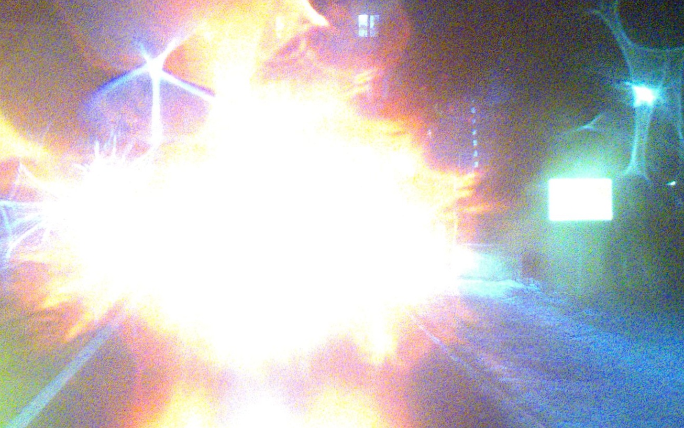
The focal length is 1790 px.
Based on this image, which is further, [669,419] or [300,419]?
[300,419]

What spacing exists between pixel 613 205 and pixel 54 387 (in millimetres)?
14010

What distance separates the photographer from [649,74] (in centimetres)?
2603

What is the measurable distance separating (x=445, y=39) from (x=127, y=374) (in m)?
39.1

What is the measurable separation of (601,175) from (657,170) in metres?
0.80

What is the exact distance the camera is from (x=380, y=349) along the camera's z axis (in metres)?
15.3

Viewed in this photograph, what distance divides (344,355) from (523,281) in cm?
1128

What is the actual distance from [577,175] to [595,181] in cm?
27

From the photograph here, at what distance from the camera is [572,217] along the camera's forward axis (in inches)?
1031

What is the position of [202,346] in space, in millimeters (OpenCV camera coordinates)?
(-1184, 1119, 15265)

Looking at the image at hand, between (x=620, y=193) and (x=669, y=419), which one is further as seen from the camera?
(x=620, y=193)

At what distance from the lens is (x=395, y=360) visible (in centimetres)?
1519

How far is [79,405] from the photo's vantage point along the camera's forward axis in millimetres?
12813

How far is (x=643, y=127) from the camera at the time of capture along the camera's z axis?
26080mm

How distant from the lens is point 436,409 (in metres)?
12.7

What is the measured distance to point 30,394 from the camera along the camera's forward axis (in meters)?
13.3

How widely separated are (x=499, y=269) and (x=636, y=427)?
53.8 feet

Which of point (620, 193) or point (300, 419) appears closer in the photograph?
point (300, 419)

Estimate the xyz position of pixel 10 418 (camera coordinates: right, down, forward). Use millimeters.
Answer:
(-2205, 1351, 11873)

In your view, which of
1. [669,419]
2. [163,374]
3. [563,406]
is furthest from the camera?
[163,374]

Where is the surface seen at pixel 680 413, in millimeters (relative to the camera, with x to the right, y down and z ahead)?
(2243, 1313, 11980)

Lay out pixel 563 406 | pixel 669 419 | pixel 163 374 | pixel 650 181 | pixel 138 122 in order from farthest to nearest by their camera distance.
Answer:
pixel 138 122 → pixel 650 181 → pixel 163 374 → pixel 563 406 → pixel 669 419

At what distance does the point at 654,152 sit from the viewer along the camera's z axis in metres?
26.1
